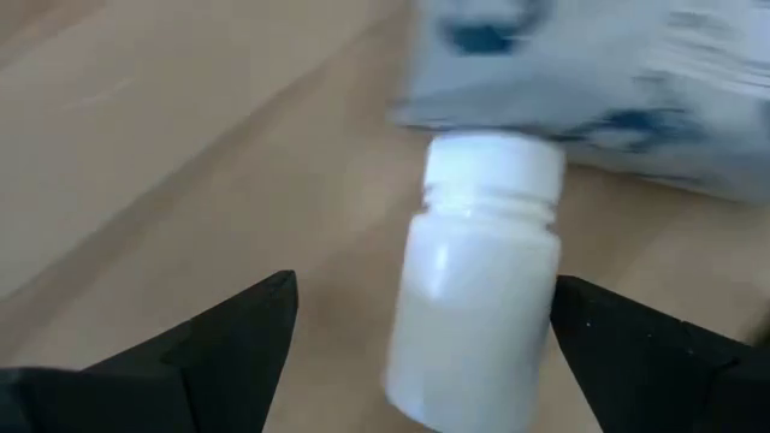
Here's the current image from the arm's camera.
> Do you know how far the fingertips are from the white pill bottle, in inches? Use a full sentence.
From the fingertips, the distance to the white pill bottle comes to 0.8 inches.
